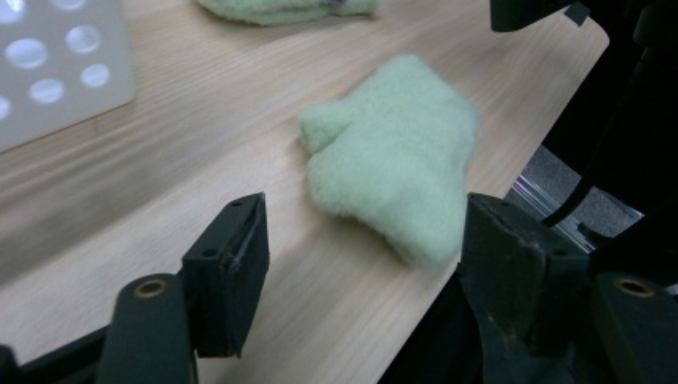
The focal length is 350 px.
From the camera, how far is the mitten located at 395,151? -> 0.144 m
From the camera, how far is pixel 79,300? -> 0.105 m
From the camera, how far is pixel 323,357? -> 0.120 m
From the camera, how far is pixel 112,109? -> 0.138 m
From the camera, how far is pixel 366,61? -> 0.207 m
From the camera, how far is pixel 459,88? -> 0.225 m
